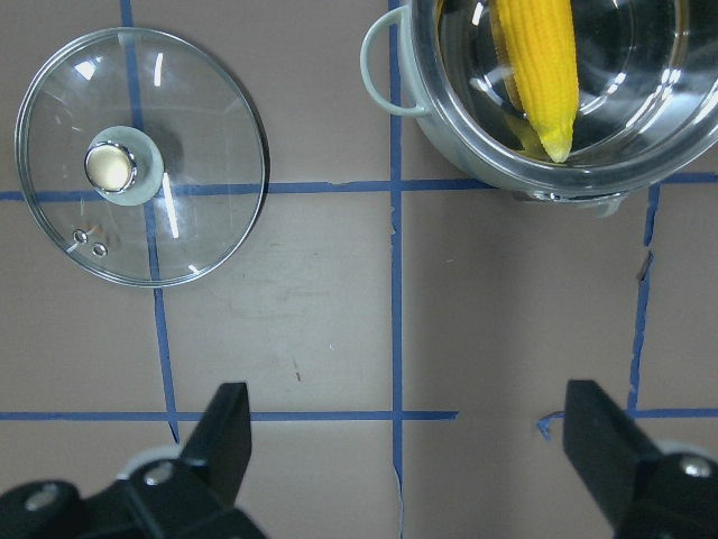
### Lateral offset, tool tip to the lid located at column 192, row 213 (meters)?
Left by 0.188 m

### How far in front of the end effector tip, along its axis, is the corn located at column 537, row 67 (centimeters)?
25.5 cm

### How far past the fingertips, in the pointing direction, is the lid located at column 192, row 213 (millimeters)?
351 mm

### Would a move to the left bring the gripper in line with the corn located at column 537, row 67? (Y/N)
N

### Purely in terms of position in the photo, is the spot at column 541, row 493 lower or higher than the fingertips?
Lower

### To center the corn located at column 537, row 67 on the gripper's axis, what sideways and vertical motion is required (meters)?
Right by 0.105 m, up by 0.134 m

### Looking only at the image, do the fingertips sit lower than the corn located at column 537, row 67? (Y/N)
Y

